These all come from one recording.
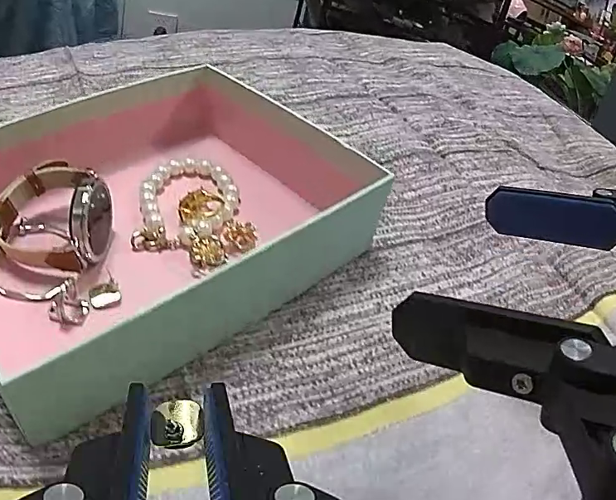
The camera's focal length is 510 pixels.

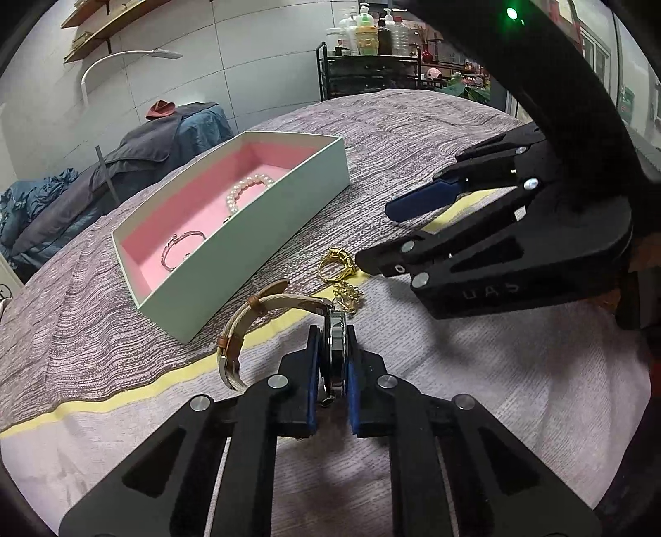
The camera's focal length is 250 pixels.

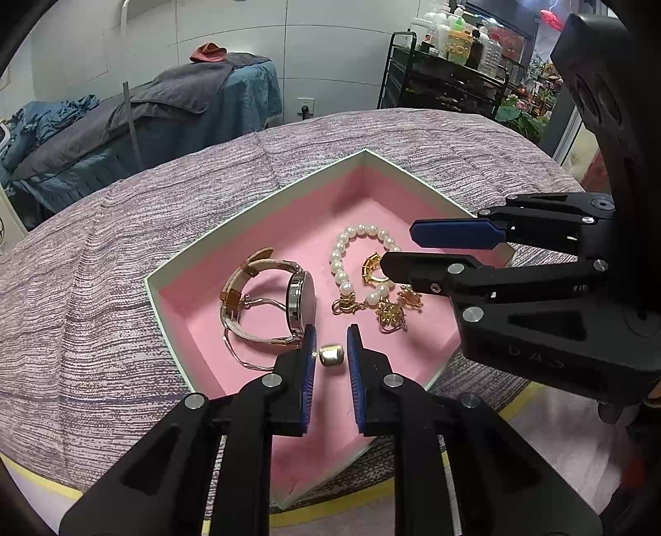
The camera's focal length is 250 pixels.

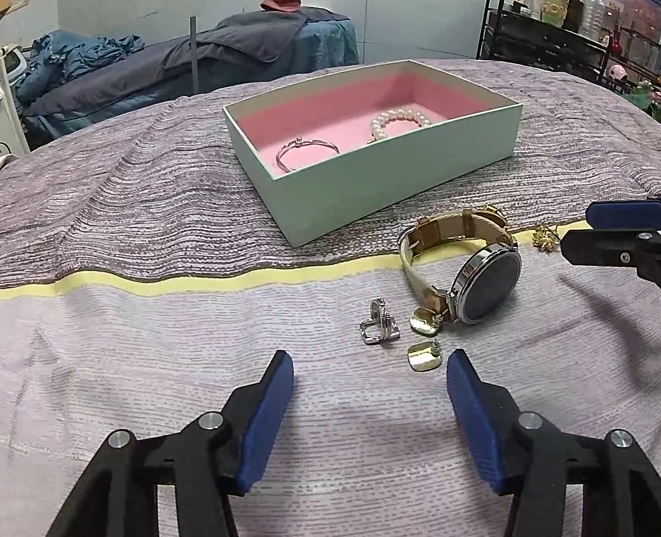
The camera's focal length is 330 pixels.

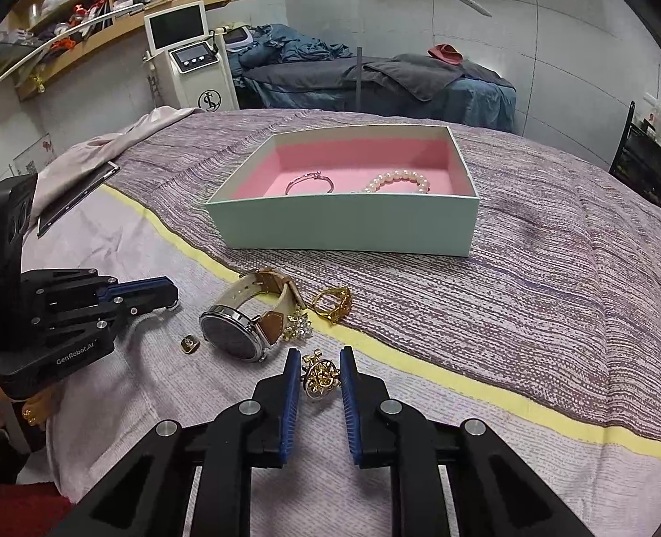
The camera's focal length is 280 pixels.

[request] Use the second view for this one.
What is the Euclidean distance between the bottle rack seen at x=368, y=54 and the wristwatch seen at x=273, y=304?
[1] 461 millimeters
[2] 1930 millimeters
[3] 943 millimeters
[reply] 3
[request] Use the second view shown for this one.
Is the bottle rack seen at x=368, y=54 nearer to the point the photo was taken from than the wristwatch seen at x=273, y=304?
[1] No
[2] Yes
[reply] 1
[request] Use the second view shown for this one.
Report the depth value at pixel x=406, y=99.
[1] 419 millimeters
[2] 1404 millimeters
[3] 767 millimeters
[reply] 1
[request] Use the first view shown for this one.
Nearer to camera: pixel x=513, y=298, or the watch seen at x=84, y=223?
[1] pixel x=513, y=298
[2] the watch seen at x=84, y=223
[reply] 2
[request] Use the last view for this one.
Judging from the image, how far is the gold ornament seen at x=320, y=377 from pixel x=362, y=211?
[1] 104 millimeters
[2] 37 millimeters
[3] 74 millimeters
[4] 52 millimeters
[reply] 1
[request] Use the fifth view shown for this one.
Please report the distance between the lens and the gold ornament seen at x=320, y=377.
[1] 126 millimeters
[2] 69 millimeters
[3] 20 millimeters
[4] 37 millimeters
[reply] 1
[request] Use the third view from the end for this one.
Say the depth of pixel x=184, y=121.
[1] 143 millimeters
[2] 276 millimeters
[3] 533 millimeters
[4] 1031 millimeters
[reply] 3
